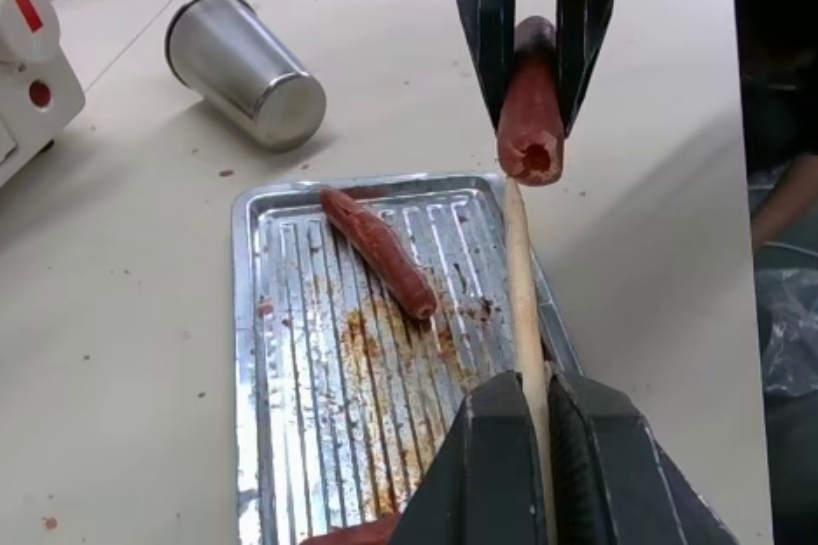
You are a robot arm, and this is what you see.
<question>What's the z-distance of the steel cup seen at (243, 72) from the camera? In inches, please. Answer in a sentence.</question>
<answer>I'd say 14in.</answer>
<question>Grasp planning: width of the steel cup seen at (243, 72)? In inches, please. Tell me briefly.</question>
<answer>Roughly 2in.</answer>
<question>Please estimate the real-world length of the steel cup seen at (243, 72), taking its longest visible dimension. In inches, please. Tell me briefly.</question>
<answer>Approximately 4in.</answer>
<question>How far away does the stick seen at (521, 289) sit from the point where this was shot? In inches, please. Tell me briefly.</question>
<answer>Around 5in.</answer>
